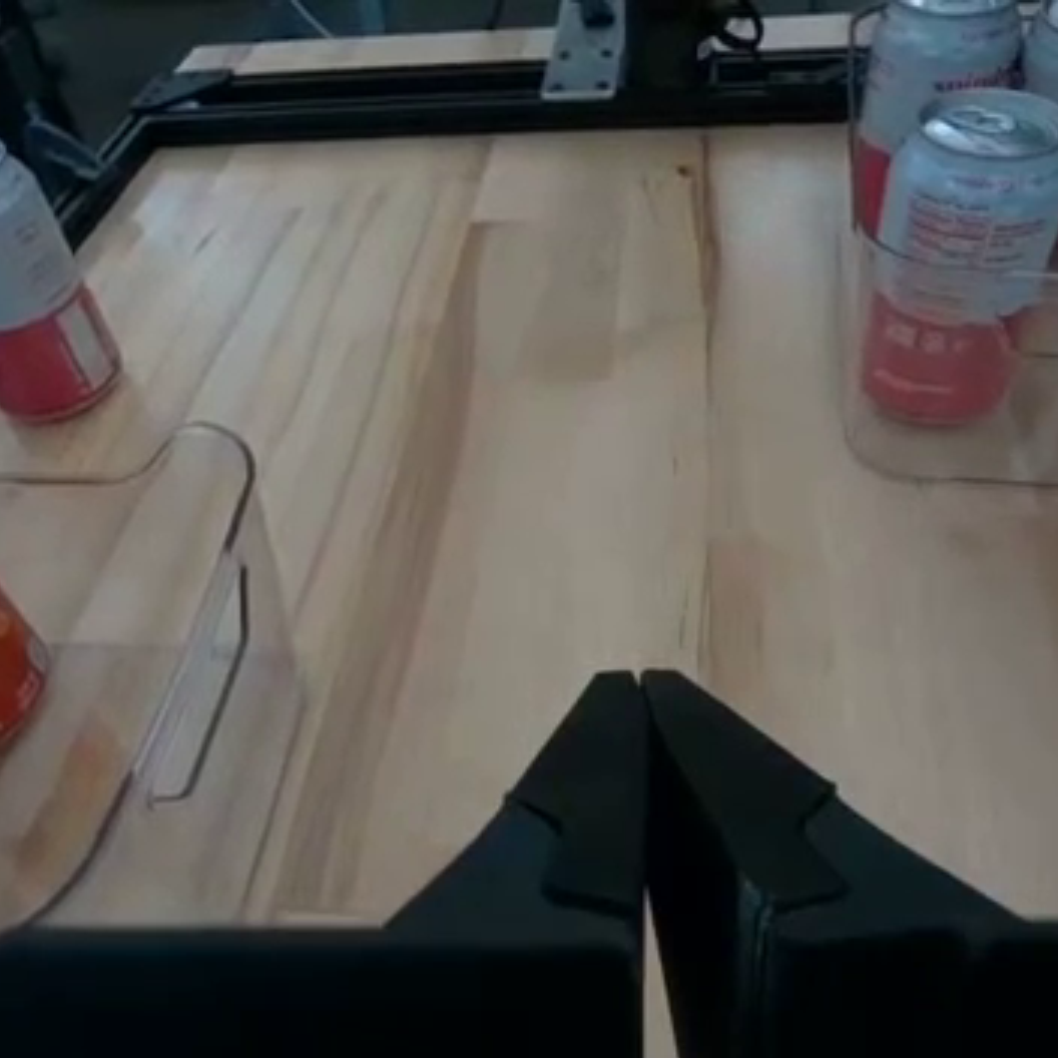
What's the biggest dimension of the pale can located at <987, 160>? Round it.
It's about 13 cm long.

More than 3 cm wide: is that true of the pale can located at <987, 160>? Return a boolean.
true

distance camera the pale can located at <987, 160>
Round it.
Somewhere near 34 cm.

